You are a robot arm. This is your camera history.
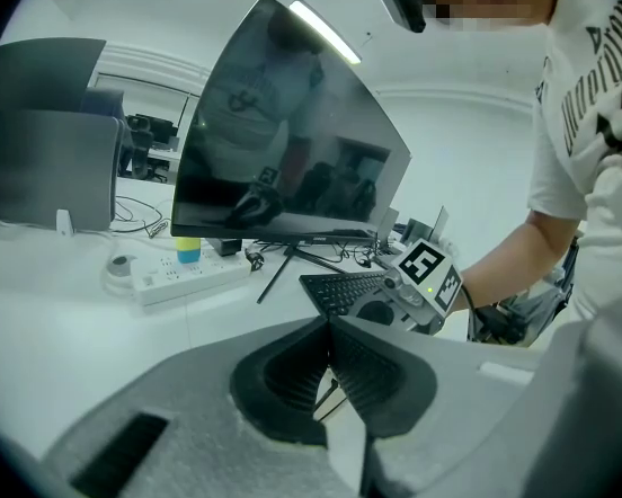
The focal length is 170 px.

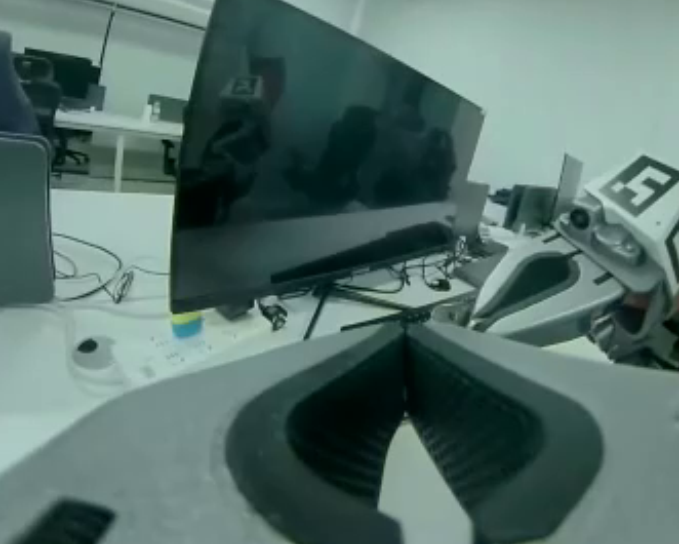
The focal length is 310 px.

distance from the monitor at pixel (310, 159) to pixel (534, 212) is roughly 1.480 m
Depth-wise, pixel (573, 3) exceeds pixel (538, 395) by 1.270 m.
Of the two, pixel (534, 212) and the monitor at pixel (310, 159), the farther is pixel (534, 212).
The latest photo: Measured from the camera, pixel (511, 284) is 0.215 m away.
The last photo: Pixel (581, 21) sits 1.346 m from the camera.
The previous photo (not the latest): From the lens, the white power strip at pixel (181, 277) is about 0.251 m away.
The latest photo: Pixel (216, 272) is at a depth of 0.380 m.
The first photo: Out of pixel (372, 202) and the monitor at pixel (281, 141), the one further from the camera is pixel (372, 202).
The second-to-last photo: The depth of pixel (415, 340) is 0.064 m.
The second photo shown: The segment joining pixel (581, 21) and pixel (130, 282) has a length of 2.954 m.
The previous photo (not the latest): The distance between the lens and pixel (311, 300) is 0.362 m.
